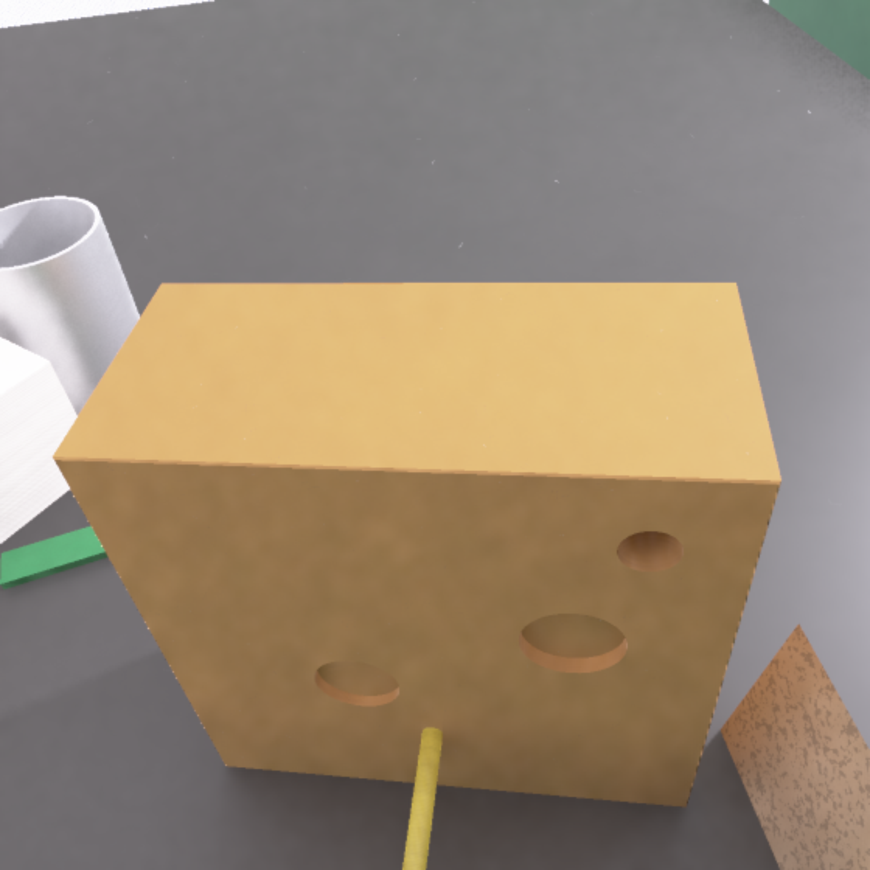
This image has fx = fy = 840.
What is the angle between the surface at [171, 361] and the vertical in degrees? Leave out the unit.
90
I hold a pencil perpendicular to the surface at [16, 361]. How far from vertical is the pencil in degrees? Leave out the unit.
0
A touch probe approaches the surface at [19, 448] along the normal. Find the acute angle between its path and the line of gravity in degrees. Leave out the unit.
90
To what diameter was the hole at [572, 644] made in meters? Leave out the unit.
0.03
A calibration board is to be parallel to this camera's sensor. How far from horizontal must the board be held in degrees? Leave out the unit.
47
